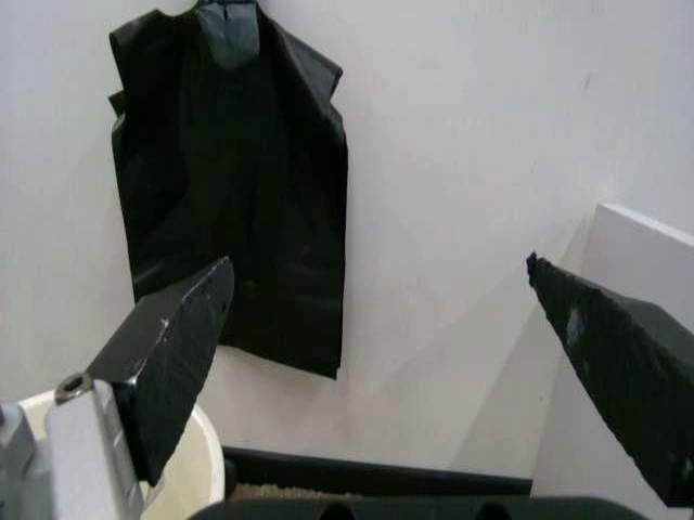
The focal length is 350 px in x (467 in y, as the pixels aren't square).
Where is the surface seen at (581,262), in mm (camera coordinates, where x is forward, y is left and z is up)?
(468, -319, -1)

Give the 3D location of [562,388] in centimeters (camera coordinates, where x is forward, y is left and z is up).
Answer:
(51.3, -32.1, -14.0)

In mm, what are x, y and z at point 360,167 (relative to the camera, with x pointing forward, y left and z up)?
(447, -21, 90)

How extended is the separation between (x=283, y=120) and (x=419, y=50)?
0.565 ft

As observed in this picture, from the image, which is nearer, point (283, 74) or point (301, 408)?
point (283, 74)

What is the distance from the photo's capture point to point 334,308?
0.487m

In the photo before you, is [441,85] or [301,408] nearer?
[441,85]

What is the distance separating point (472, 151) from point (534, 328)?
0.694ft

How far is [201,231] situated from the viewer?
1.573 feet

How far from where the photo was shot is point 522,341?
496 mm

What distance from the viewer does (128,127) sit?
407mm

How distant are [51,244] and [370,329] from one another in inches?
18.34

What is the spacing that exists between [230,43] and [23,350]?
0.495m

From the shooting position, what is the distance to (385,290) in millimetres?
487

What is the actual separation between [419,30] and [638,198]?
1.058 feet

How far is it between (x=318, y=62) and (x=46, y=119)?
36.2 centimetres

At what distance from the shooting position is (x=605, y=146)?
1.414 ft

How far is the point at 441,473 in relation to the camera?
58.6 centimetres

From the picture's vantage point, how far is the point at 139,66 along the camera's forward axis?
0.383 m

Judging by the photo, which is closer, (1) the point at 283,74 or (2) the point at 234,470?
(1) the point at 283,74

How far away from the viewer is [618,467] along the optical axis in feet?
1.408
